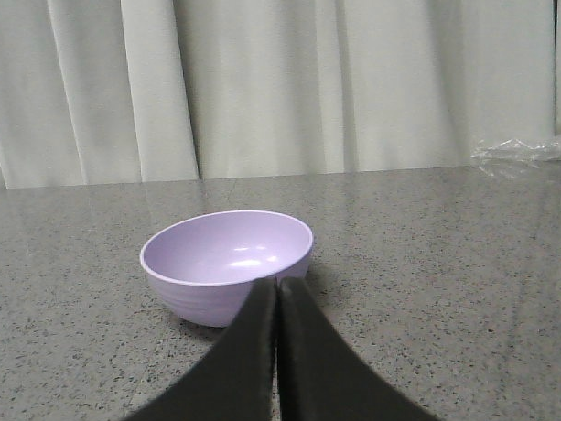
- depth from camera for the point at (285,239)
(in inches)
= 15.5
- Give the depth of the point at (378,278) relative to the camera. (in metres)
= 0.404
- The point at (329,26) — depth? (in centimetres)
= 67.5
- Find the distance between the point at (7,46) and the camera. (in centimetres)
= 68.9
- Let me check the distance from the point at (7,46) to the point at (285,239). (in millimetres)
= 583
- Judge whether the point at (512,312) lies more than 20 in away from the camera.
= No.
